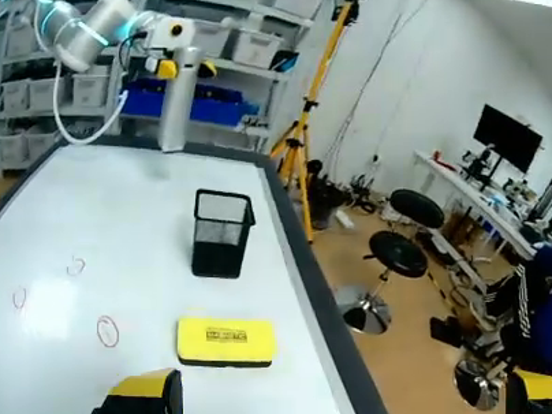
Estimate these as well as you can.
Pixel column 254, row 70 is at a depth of 178cm.
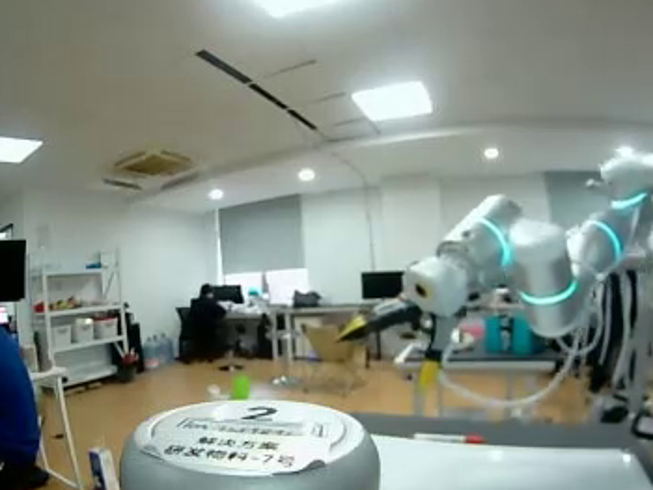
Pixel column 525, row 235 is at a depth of 57cm.
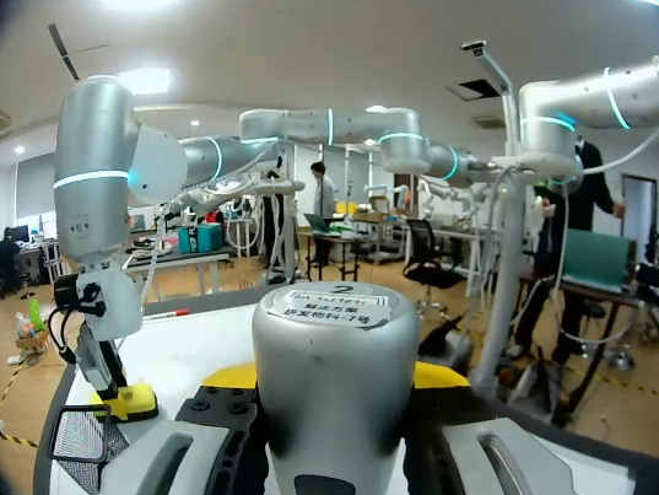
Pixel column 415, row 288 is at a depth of 313cm.
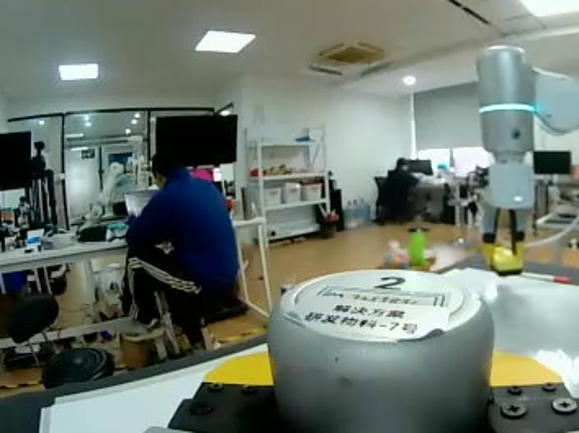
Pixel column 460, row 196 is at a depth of 500cm.
